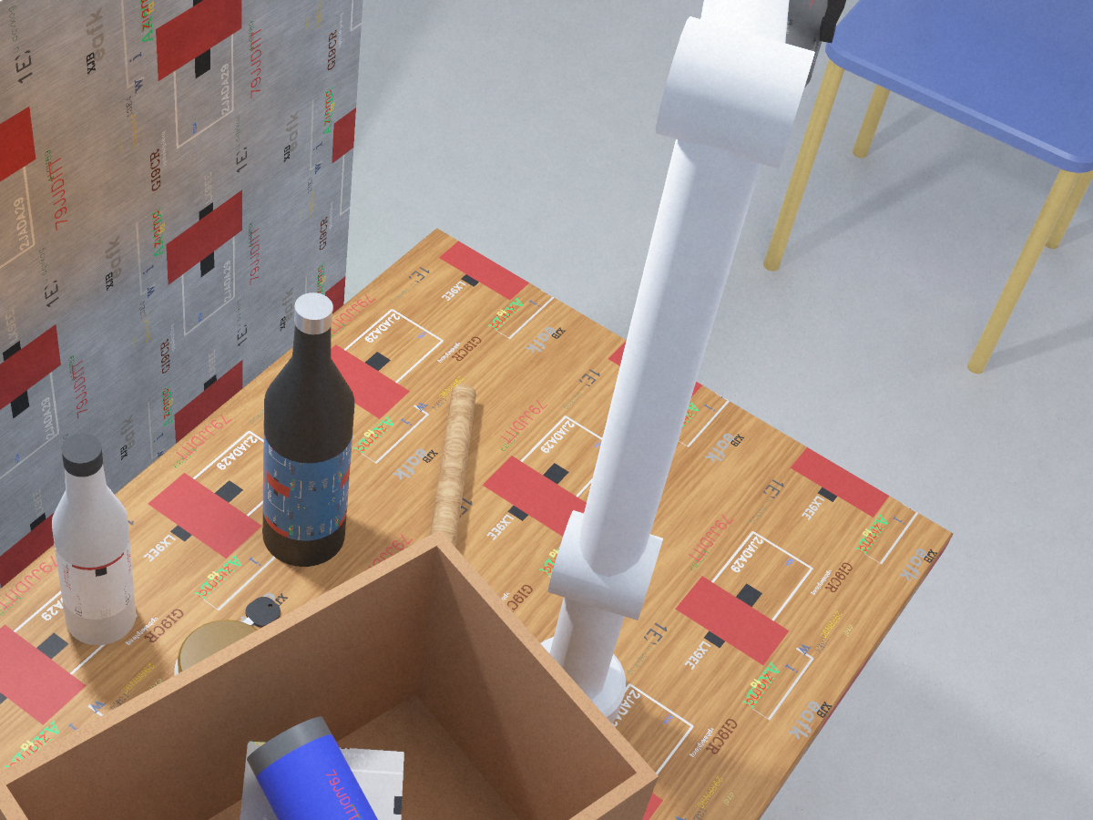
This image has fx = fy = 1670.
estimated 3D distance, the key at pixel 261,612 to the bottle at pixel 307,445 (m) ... 0.18
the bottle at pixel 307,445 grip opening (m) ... 0.07
